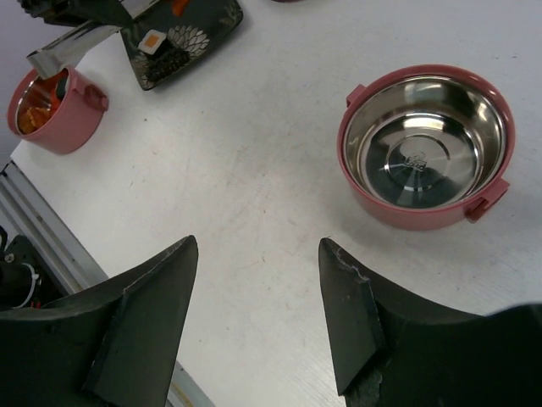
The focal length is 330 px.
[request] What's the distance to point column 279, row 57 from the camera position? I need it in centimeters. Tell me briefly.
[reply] Depth: 45.7 cm.
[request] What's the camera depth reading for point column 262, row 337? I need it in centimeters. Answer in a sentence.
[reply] I'd estimate 35.8 cm.
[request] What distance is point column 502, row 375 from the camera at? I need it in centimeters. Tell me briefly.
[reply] 4.0 cm from the camera.
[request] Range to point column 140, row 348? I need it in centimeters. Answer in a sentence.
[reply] I'd say 8.6 cm.
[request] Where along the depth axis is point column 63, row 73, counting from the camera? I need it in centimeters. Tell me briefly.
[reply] Maybe 55.0 cm.
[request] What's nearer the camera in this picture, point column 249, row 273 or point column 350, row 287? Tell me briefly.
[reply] Point column 350, row 287, it seems.
